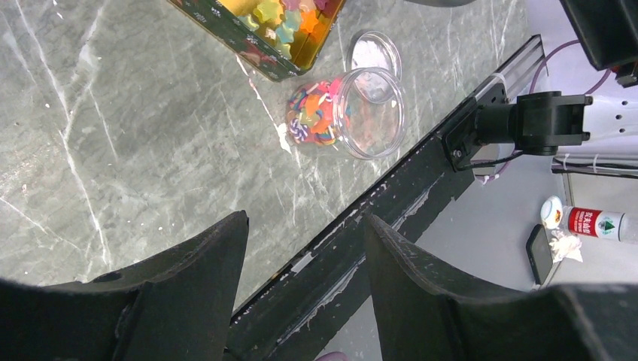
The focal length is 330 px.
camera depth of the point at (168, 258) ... 8.9 centimetres
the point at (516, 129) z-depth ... 48.1 centimetres
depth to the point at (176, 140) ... 29.2 centimetres
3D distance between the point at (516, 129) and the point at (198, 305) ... 52.3 centimetres
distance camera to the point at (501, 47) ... 58.9 centimetres
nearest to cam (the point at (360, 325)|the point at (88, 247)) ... the point at (88, 247)
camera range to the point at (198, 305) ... 9.0 centimetres
